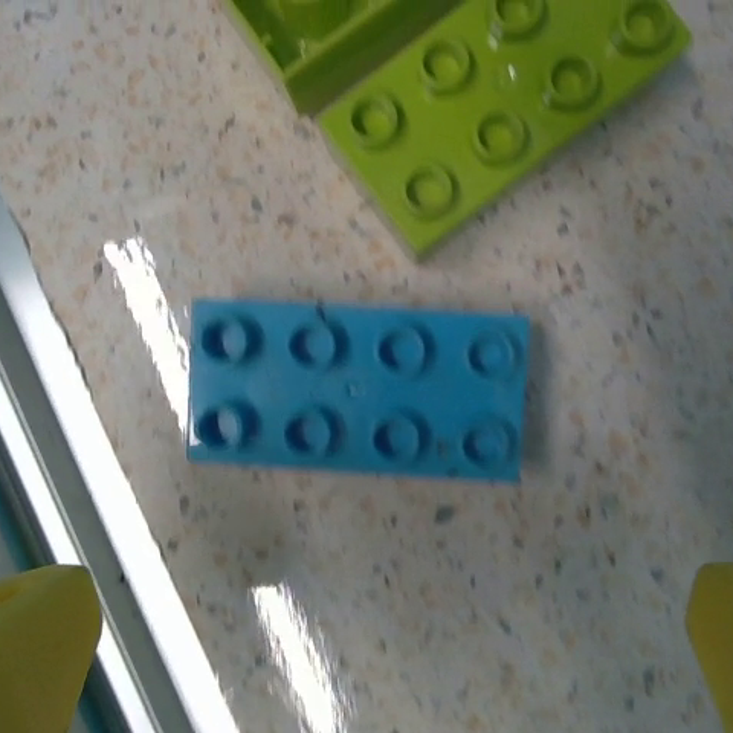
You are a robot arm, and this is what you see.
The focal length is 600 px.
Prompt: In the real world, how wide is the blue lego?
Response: ~31 millimetres

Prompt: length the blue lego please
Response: ~62 millimetres

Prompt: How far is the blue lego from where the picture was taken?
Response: ~113 millimetres

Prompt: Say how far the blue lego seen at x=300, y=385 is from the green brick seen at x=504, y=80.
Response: ~68 millimetres

